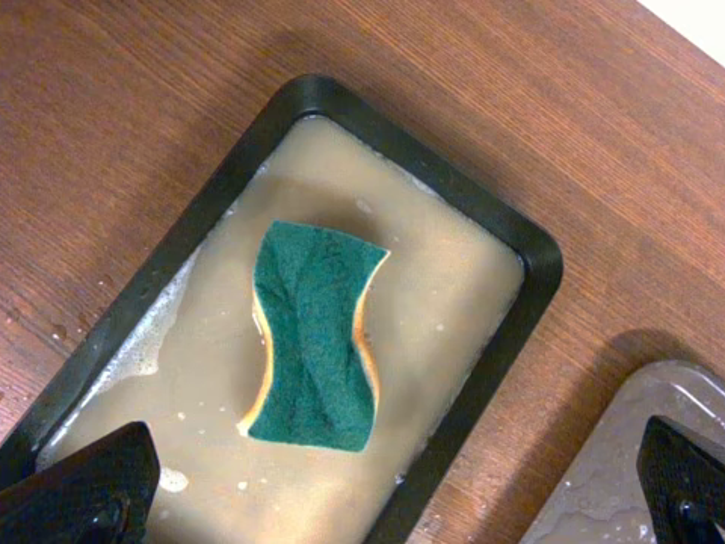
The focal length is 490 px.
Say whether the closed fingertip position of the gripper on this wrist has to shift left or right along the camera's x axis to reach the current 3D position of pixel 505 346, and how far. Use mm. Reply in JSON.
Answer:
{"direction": "right", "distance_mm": 76}

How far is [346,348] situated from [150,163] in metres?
0.160

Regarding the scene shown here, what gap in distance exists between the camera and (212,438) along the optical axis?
27.8 centimetres

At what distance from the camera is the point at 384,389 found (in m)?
0.289

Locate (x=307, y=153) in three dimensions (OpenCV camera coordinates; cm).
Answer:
(-3.3, -7.2, 30.1)

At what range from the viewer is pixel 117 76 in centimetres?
30.2

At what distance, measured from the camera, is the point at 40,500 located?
0.069 meters

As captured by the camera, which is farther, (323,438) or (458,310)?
(458,310)

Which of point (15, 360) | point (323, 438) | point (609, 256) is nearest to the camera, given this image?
point (323, 438)

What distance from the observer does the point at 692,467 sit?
75mm

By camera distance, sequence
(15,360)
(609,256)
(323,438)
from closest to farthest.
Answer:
(323,438) → (15,360) → (609,256)

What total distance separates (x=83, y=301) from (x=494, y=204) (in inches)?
9.31

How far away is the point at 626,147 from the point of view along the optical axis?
1.073 feet

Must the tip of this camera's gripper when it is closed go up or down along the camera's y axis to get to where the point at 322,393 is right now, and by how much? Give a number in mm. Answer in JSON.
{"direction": "down", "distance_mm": 29}

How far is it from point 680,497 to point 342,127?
268 mm

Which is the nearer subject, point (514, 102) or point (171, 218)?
point (171, 218)

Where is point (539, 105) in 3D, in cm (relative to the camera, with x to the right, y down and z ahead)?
(12.1, -11.4, 32.5)

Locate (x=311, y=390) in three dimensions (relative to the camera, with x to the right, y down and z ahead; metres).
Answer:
(-0.026, 0.062, 0.257)

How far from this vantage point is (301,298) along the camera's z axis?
26.0cm

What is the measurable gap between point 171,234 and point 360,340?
11.1 centimetres

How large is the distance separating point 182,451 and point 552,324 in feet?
0.762

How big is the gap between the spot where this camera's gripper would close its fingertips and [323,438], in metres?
0.172

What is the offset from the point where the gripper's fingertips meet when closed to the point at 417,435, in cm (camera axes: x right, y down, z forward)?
(2.6, 6.3, 19.3)

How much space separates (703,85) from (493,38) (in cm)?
16.3

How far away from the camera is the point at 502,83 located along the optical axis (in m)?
0.324

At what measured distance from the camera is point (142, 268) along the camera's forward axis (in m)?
0.250

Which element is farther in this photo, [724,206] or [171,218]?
[724,206]
